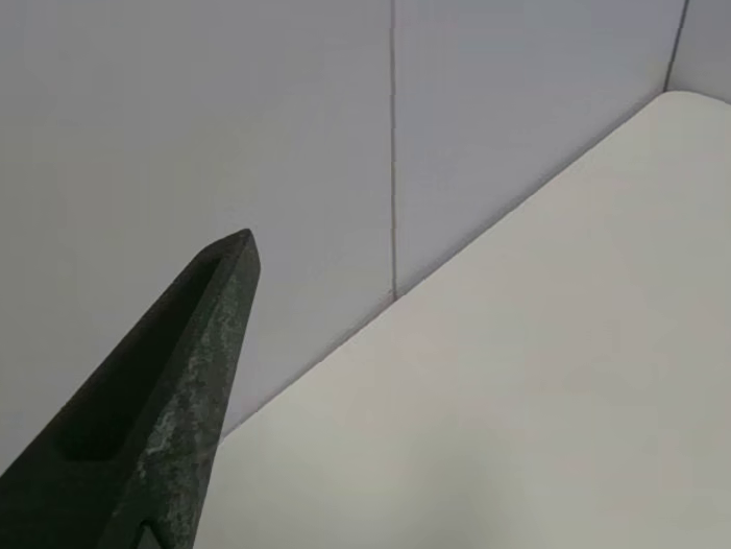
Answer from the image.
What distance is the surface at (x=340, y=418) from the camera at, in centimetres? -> It's roughly 32 centimetres from the lens.
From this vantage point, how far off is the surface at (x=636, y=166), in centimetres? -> 50 centimetres from the camera.
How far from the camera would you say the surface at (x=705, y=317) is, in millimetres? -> Around 367 millimetres.
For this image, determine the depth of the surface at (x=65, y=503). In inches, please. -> 3 inches from the camera.
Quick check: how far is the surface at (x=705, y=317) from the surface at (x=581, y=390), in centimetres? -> Estimated: 10 centimetres.
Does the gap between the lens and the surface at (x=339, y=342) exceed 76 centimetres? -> no
